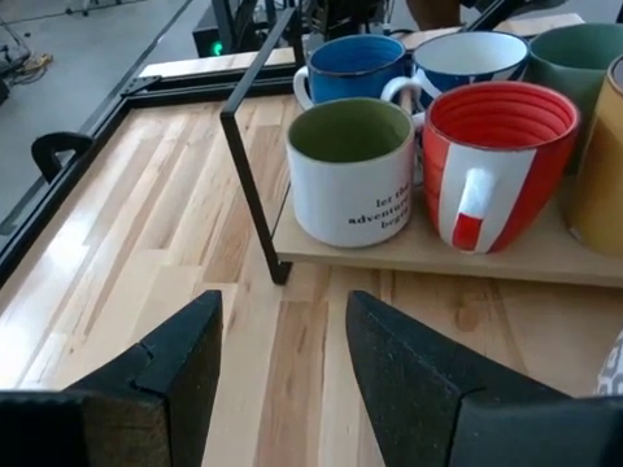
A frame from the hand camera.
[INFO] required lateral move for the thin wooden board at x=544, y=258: right
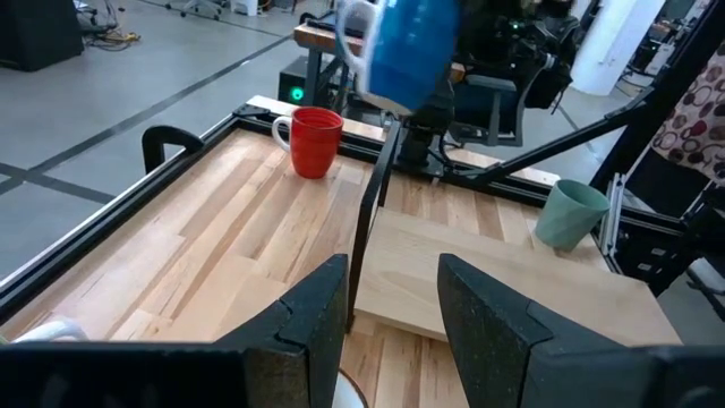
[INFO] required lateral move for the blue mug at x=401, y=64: right
